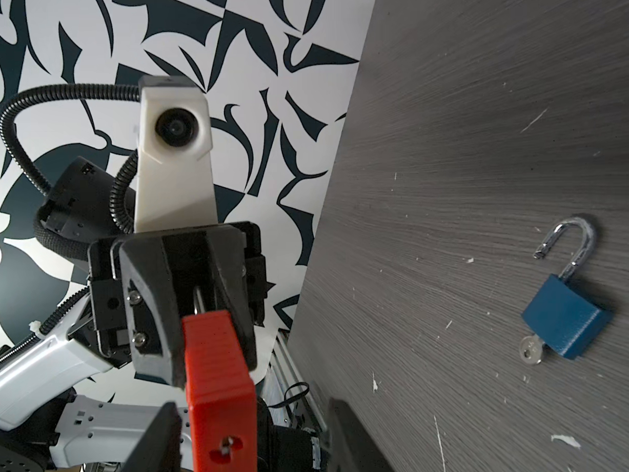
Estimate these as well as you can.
### farther from camera: the spot at pixel x=474, y=449 or the spot at pixel x=348, y=74?
the spot at pixel x=348, y=74

### If I'm looking through this camera, how far away is the spot at pixel x=428, y=0? Measure in m.
0.506 m

### Order the spot at pixel x=615, y=325 and the spot at pixel x=388, y=158 by distance to the camera: which is closest?
the spot at pixel x=615, y=325

